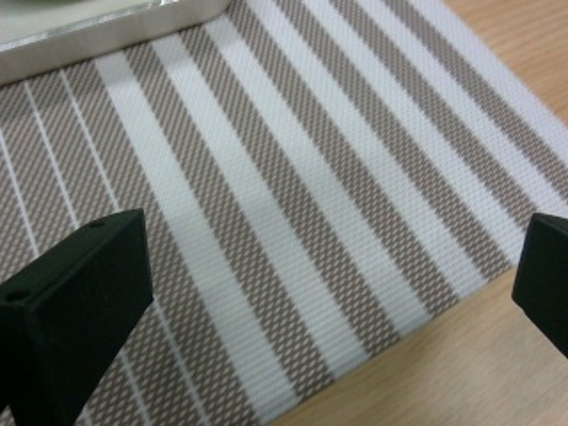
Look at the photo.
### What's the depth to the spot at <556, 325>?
7.6 centimetres

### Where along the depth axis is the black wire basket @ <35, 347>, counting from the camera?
I'd need a view that shows the black wire basket, and this one doesn't.

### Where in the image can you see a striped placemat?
<293, 178>

